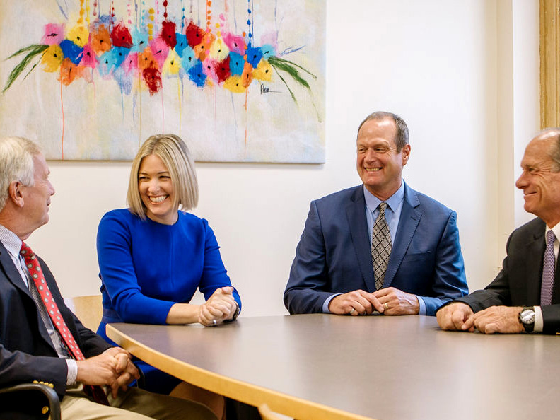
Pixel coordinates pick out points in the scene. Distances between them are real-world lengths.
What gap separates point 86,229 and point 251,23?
1436 millimetres

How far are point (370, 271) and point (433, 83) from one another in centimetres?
166

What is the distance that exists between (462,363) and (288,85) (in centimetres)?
239

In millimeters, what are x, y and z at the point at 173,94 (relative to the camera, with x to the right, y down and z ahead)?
(-570, -619, 3420)

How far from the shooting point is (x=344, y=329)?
2.06 meters

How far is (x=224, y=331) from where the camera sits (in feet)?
6.88

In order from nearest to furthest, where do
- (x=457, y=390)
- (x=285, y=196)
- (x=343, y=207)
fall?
(x=457, y=390) → (x=343, y=207) → (x=285, y=196)

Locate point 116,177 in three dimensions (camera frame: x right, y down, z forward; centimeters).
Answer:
(-86, -17, 336)

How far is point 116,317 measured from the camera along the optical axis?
2.50 m

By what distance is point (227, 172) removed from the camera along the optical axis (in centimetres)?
355

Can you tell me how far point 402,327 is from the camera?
210cm

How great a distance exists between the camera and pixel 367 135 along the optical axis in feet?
9.86

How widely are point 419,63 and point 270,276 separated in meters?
1.61

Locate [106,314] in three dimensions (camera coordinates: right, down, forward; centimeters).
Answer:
(-69, 42, 256)

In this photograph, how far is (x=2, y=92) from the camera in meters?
3.17

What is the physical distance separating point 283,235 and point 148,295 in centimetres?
127

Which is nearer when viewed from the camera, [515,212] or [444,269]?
[444,269]

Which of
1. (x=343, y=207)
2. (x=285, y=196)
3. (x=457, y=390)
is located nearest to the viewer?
(x=457, y=390)

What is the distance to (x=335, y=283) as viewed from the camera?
2.86m

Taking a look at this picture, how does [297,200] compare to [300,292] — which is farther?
[297,200]

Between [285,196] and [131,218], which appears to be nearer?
[131,218]

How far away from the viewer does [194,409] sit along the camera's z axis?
6.98 feet

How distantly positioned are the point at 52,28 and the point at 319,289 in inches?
74.1
